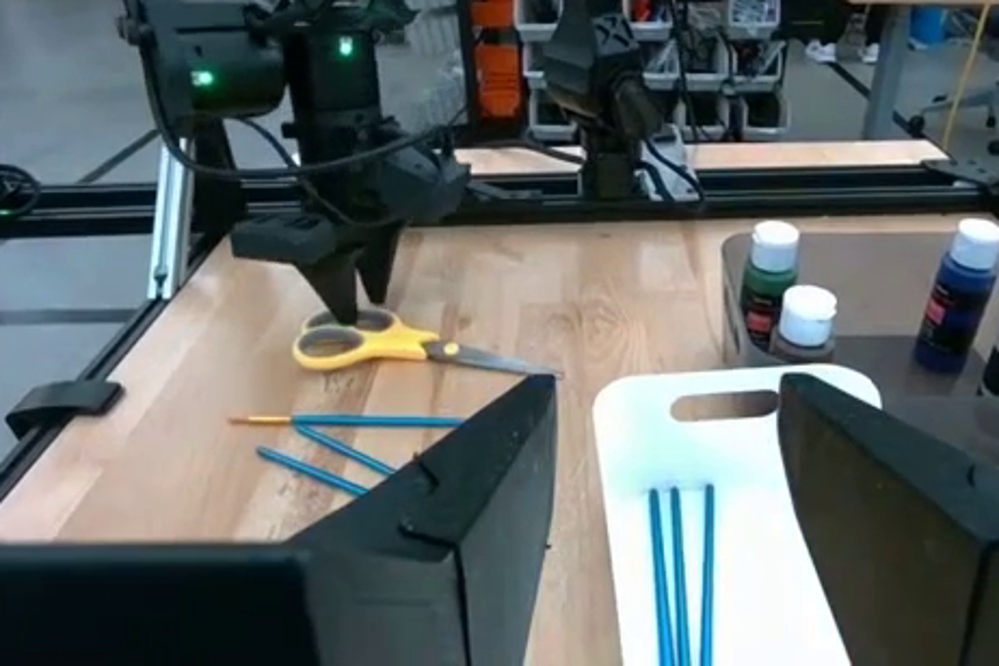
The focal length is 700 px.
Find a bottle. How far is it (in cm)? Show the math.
Location: (967, 275)
Opposite edges: (932, 371), (987, 221)
Size in the image = sqrt((987 - 932)**2 + (371 - 221)**2) = 160 px
Physical size ~ 10.5 cm
Distance = focal length * physical size / size in the image = 700 * 10.5 / 160 = 45.9 cm
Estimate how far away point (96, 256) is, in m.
2.210
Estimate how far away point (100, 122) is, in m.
3.004
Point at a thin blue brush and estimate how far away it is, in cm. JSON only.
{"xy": [271, 457], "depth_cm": 40.7}
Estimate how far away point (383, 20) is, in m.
0.433
